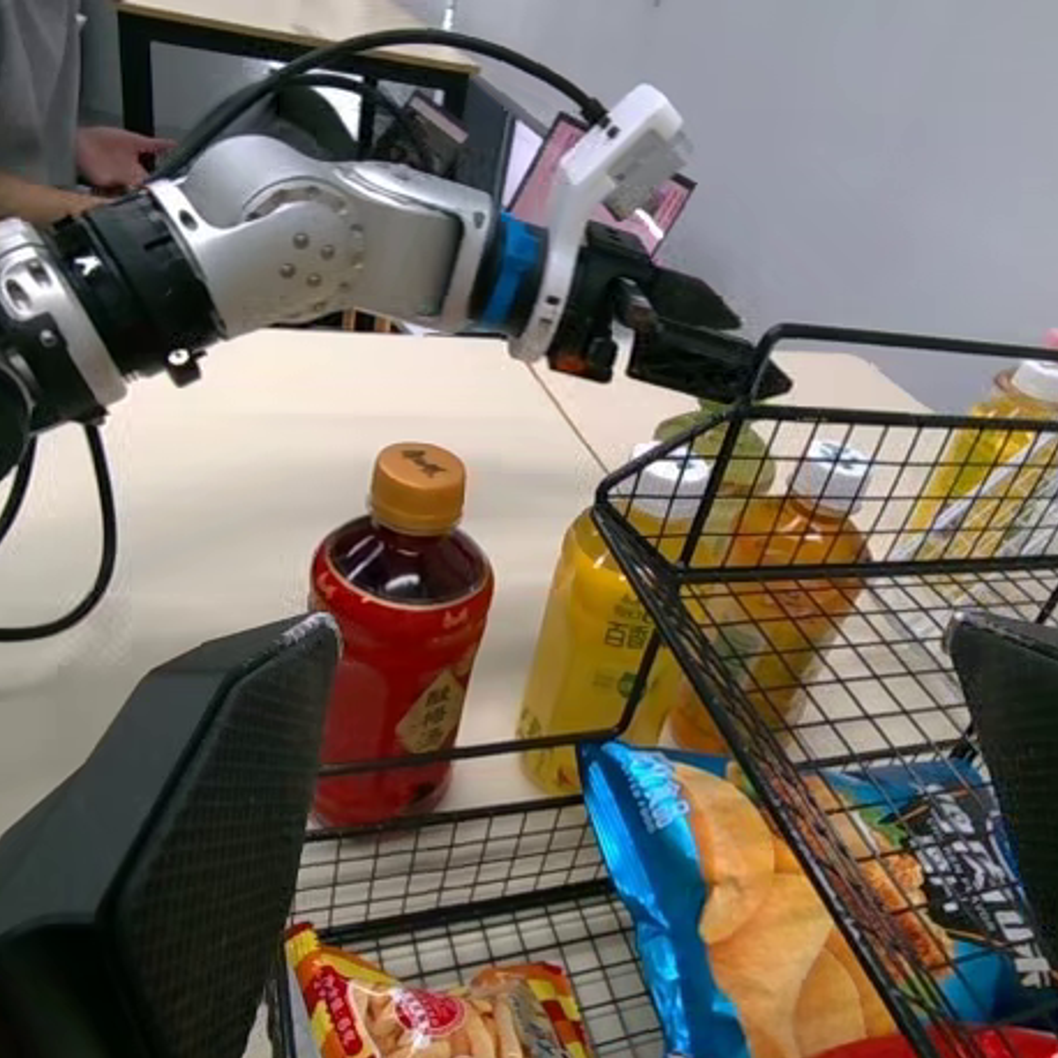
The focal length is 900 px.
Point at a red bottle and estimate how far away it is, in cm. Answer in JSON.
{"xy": [403, 583], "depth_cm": 30.2}
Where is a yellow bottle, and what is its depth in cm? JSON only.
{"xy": [599, 629], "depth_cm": 34.2}
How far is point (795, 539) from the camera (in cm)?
35.3
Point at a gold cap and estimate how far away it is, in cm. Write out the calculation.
Pixel: (419, 486)
Edge pixels: (370, 488), (465, 488)
Apparent size = 465 - 370 = 95 px
Actual size ≈ 3.1 cm
Depth = focal length * actual size / apparent size = 900 * 3.1 / 95 = 29.4 cm
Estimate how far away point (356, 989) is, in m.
0.257
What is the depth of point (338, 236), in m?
0.317
